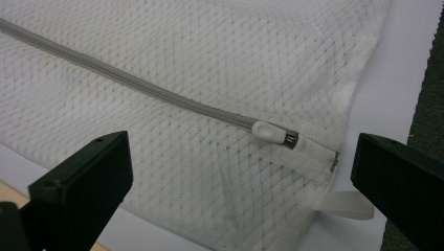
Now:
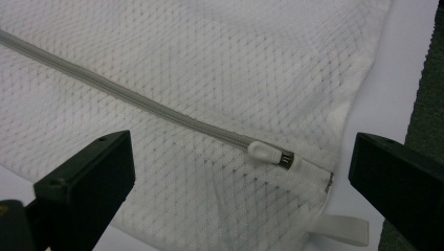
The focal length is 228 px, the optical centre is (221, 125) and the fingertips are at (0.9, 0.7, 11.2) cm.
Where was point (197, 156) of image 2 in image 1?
[202, 138]
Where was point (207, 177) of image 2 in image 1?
[212, 157]
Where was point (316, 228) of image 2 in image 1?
[322, 206]
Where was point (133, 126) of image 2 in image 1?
[138, 111]
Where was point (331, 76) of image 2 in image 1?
[335, 57]
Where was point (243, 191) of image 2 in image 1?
[248, 171]
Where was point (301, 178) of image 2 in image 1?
[305, 157]
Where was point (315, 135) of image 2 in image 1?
[320, 115]
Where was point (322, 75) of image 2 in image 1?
[326, 56]
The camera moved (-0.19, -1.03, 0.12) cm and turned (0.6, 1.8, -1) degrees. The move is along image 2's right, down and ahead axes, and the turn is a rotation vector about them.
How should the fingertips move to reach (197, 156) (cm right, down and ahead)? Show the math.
Match in image 1: (202, 138)
Lens distortion: small
With the camera's turn undone = (202, 138) rotated by (-0.6, -1.8, 1) degrees = (195, 140)
Disparity in y = 140 - 156 = -16 px
Pixels from centre = 140 - 125 = 15 px
Depth = (focal length * move down - pixels from centre * move ahead) / disparity = (228 * (-1.03) - 15 * 0.12) / (-16) = (-234.84 - 1.8) / (-16) = -236.64 / (-16) = 14.8 cm
Right of the camera = (x - centre x) * depth / focal length = (197 - 221) * 14.8 / 228 = -1.6 cm
Down from the camera = (y - centre y) * depth / focal length = (156 - 125) * 14.8 / 228 = 2.0 cm
Offset = (right, down, depth) - fingertips = (-1.6, 2.0, 14.8) - (0.9, 0.7, 11.2) = (-2.5, 1.3, 3.6) cm
Would closing now pinch that exact spot? no
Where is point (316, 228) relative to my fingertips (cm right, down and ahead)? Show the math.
Match in image 1: (322, 206)
Lens distortion: small
With the camera's turn undone = (322, 206) rotated by (-0.6, -1.8, 1) degrees = (312, 209)
Disparity in y = 209 - 228 = -19 px
Pixels from centre = 209 - 125 = 84 px
Depth = (focal length * move down - pixels from centre * move ahead) / disparity = (228 * (-1.03) - 84 * 0.12) / (-19) = (-234.84 - 10.08) / (-19) = -244.92 / (-19) = 12.9 cm
Right of the camera = (x - centre x) * depth / focal length = (316 - 221) * 12.9 / 228 = 5.4 cm
Down from the camera = (y - centre y) * depth / focal length = (228 - 125) * 12.9 / 228 = 5.8 cm
Offset = (right, down, depth) - fingertips = (5.4, 5.8, 12.9) - (0.9, 0.7, 11.2) = (4.5, 5.1, 1.7) cm
Would closing now pinch that exact spot? no
